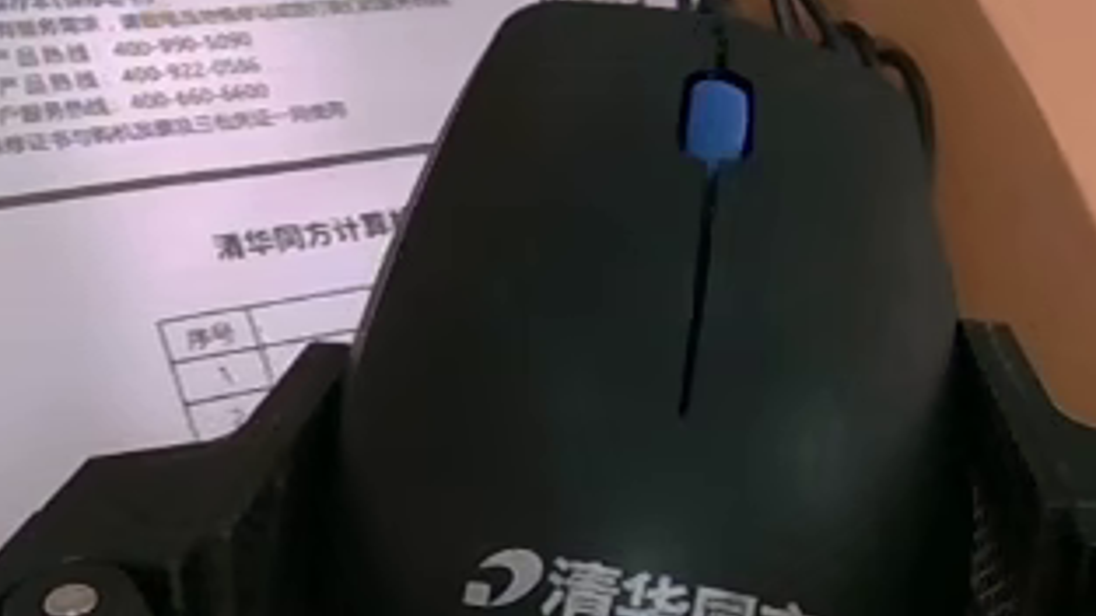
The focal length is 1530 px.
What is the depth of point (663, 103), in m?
0.15
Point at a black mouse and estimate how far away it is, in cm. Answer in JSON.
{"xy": [646, 572], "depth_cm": 12.3}
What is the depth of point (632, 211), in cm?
13.8
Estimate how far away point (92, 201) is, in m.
0.23
